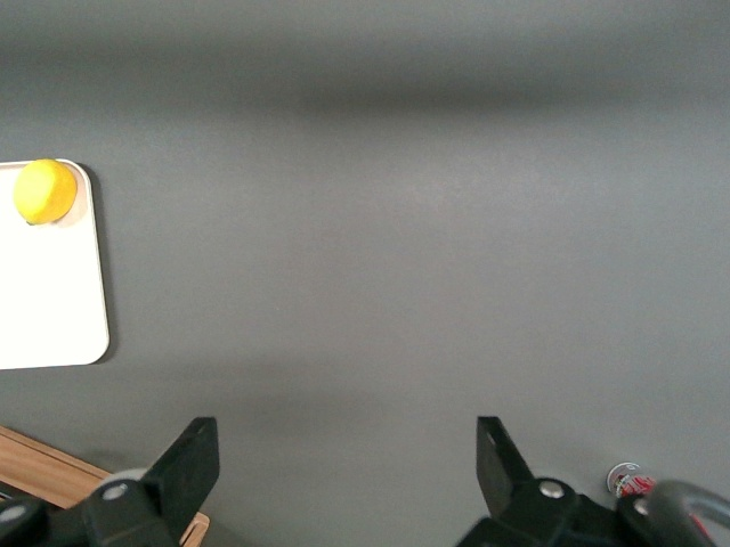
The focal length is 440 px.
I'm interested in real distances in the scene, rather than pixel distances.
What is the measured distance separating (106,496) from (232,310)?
0.494m

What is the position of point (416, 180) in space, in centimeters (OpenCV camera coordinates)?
(5.9, -11.9, 55.9)

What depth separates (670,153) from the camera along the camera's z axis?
0.555 m

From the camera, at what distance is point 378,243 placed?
1.855 feet

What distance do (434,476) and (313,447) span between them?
0.168 metres

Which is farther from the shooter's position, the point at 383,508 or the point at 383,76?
the point at 383,508

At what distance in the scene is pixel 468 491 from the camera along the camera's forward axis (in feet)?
1.948

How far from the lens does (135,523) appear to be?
0.081 meters

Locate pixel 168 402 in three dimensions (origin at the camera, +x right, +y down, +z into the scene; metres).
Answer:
(-0.270, 0.172, 0.584)

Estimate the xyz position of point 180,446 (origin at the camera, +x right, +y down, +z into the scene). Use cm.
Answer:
(-5.2, 4.7, 11.9)

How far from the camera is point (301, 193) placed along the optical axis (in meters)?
0.561

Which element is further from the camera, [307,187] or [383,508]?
[383,508]

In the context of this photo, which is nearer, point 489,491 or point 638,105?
point 489,491

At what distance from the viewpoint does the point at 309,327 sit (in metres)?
0.575

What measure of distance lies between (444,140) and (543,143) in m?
0.126

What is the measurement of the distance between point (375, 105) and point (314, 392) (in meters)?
0.380

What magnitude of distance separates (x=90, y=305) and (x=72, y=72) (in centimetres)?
29.8

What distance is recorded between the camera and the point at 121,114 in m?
0.553

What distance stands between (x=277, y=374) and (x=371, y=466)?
0.584 ft

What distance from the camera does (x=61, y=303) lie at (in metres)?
0.573

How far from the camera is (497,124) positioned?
55.3 centimetres
